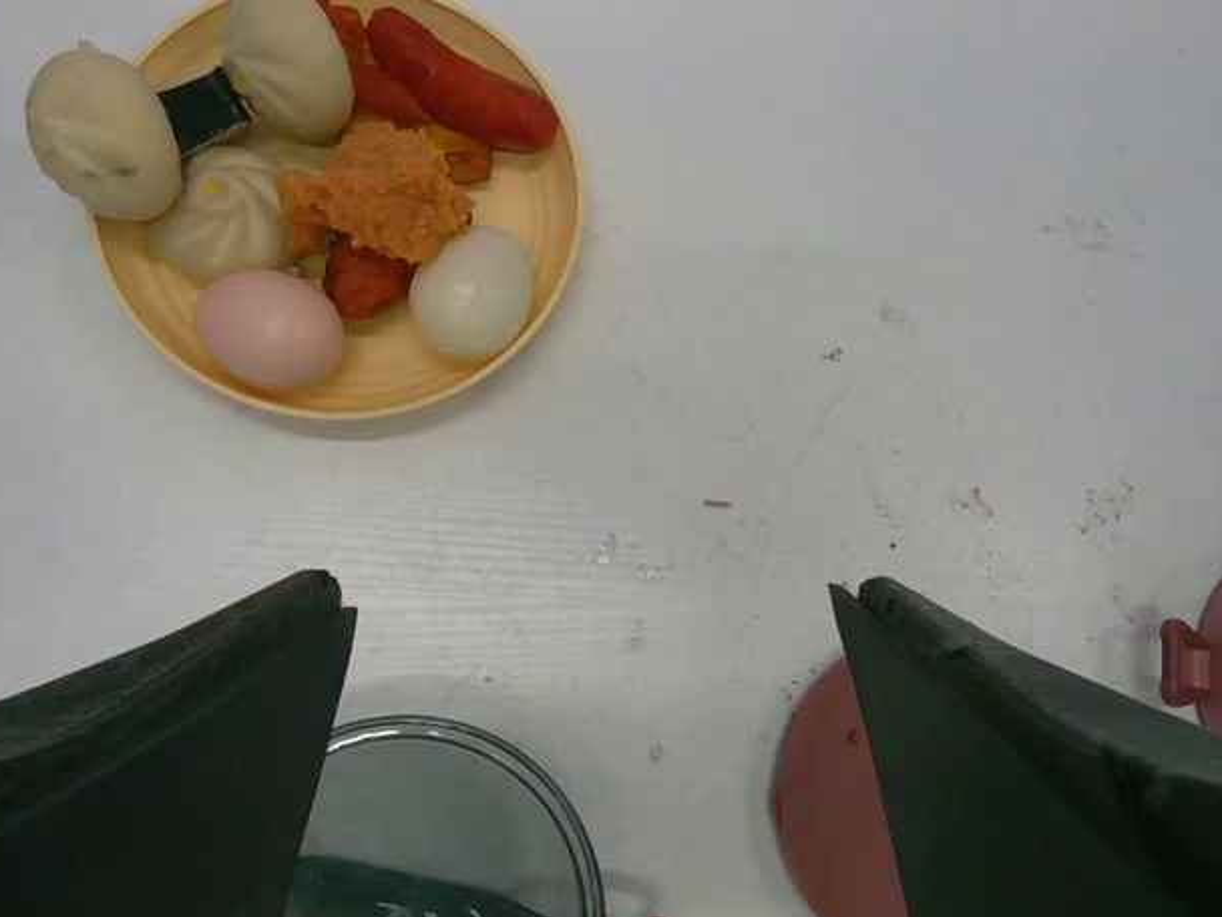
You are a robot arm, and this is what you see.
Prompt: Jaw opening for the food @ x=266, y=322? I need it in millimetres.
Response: 55 millimetres

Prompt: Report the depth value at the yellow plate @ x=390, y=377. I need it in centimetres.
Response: 36.7 centimetres

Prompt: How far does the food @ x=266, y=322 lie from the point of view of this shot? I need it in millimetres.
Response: 329 millimetres

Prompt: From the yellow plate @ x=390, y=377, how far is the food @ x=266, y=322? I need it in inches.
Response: 2.2 inches

